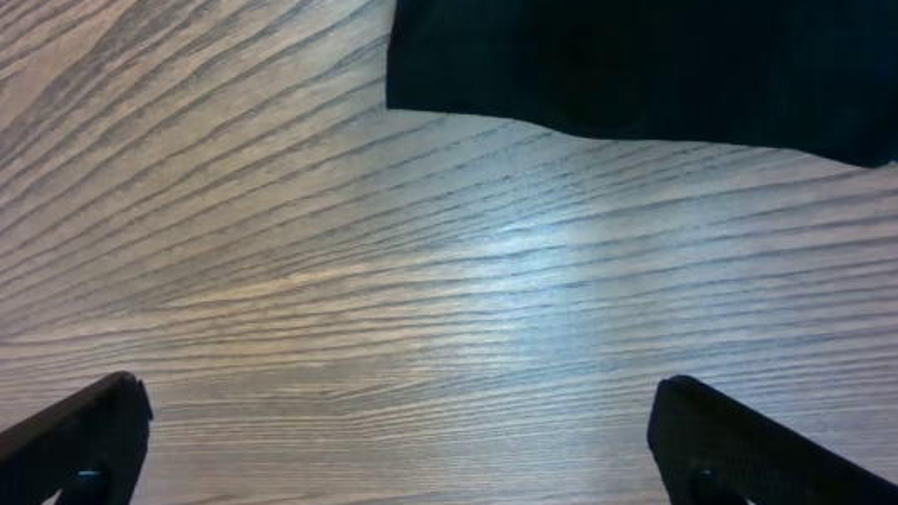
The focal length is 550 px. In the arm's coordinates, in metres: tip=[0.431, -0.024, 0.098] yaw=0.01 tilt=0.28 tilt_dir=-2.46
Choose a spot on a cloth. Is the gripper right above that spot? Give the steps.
Cloth: pixel (666, 21)
Spot straight below the gripper: (469, 136)
Offset right in the picture ≈ 0.048 m
Offset up in the picture ≈ 0.043 m
Picture right, in the arm's axes = (cos(yaw), sin(yaw)) = (cos(0.01), sin(0.01)) = (1.000, 0.010)
Picture up, in the arm's axes = (-sin(yaw), cos(yaw)) = (-0.010, 1.000)
Move = offset right * picture right + offset up * picture up = 0.048 * (1.000, 0.010) + 0.043 * (-0.010, 1.000) = (0.048, 0.043) m
New position = tip + move = (0.431, -0.024) + (0.048, 0.043) = (0.479, 0.019) m
Length of the move = sqrt(0.048^2 + 0.043^2) = 0.064 m
Lined up (within 0.02 m)? 0.064 >= 0.02, so no
